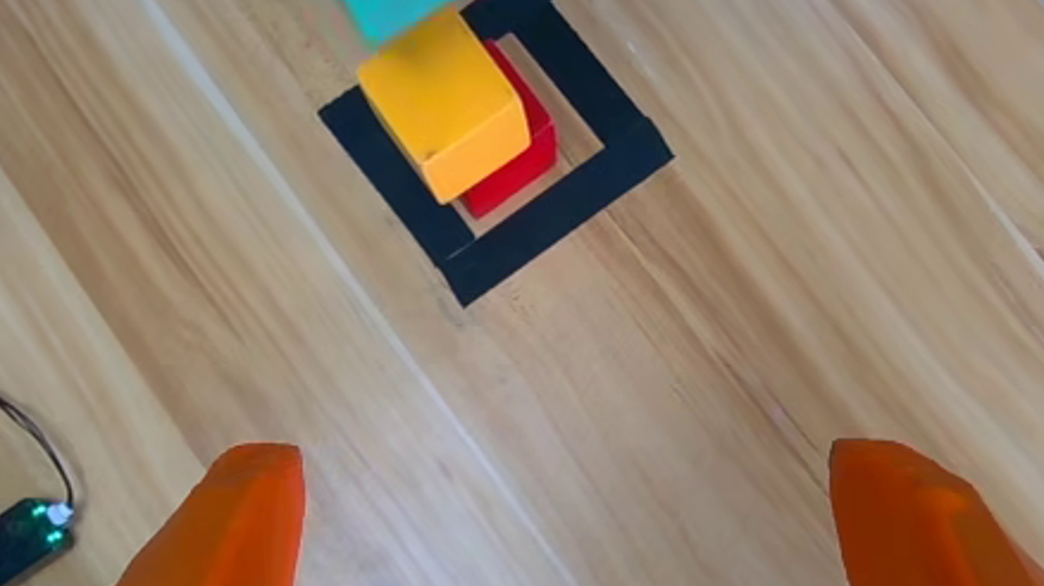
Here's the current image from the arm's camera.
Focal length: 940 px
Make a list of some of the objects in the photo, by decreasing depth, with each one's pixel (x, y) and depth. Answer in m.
red block: [539, 156]; 0.356 m
yellow block: [437, 89]; 0.291 m

